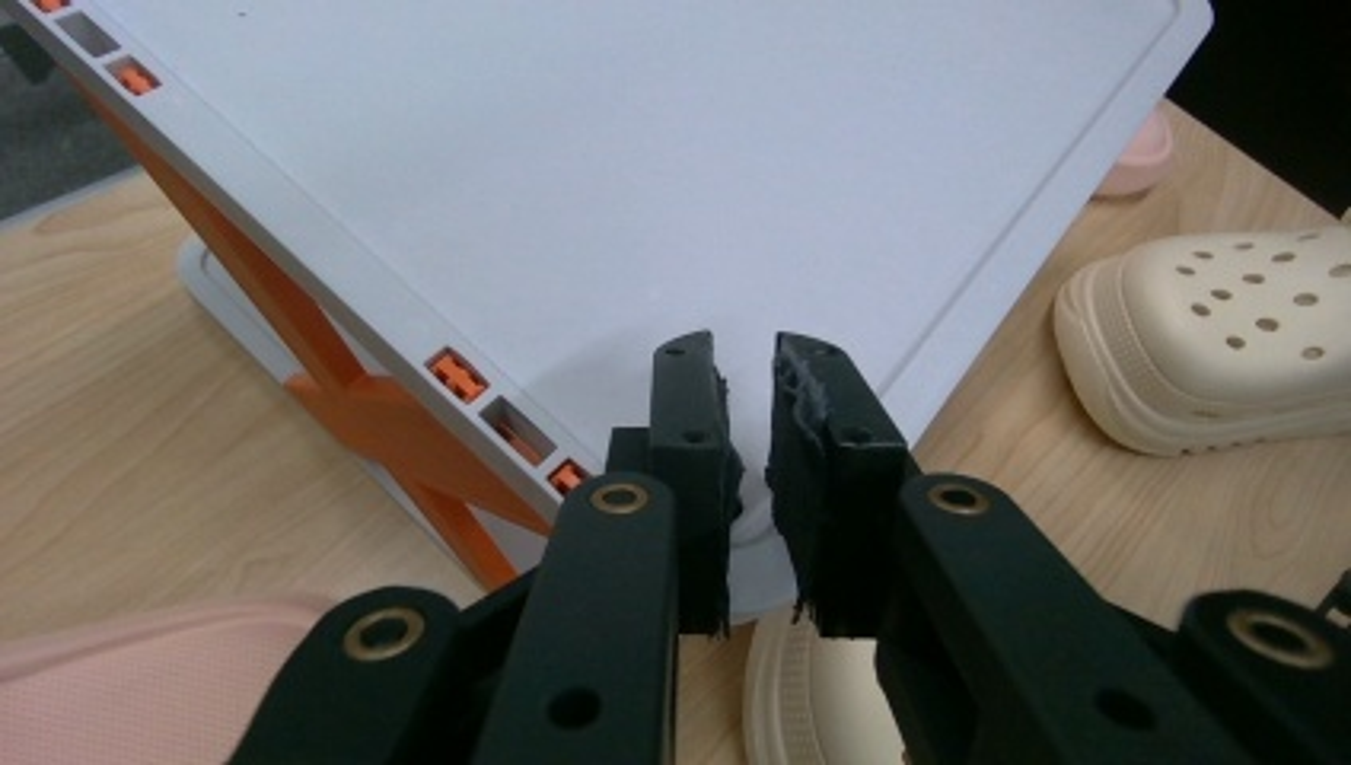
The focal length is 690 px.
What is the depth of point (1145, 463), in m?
0.34
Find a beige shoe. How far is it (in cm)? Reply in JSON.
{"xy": [1202, 323], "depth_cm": 29.5}
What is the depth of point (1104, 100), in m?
0.18
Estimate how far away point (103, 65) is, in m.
0.10
